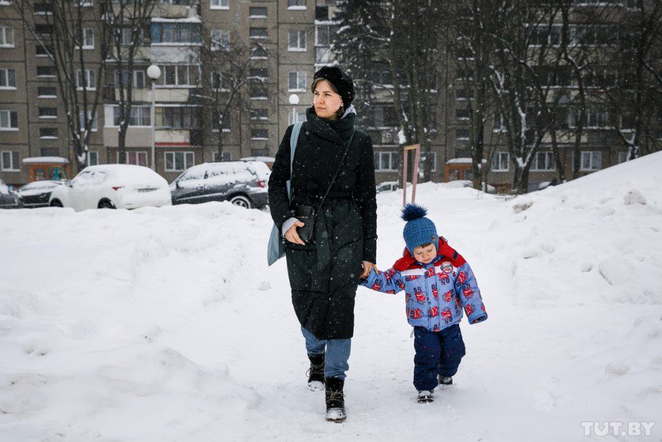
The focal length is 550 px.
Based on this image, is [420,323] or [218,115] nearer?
[420,323]

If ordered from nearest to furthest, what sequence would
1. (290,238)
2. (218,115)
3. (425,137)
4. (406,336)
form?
1. (290,238)
2. (406,336)
3. (425,137)
4. (218,115)

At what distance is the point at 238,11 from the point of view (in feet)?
160

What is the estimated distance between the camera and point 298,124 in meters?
3.52

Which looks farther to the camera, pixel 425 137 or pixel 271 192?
pixel 425 137

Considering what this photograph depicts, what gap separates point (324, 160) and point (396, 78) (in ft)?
68.5

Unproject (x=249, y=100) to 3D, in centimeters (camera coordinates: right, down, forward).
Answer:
(-689, -1021, 4697)

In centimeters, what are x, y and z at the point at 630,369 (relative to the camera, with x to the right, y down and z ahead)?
(172, 85, 318)

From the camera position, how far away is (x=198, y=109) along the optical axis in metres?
45.4

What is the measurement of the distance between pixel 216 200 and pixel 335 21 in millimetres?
21464

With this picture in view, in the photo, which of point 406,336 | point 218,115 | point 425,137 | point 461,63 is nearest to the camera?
point 406,336

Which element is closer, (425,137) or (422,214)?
(422,214)

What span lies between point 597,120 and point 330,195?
45439mm

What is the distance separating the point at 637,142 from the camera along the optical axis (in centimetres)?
2475

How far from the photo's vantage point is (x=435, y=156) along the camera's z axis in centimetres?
4825

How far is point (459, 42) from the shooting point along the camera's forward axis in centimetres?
2359

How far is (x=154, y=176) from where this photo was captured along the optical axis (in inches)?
617

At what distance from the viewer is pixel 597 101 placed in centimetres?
3023

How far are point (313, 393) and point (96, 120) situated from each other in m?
49.3

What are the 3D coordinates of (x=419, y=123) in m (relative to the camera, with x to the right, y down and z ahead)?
(3.78, -4.13, 23.55)

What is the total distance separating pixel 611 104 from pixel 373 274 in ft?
88.6

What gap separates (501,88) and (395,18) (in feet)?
21.4

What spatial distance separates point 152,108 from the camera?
24.3 metres
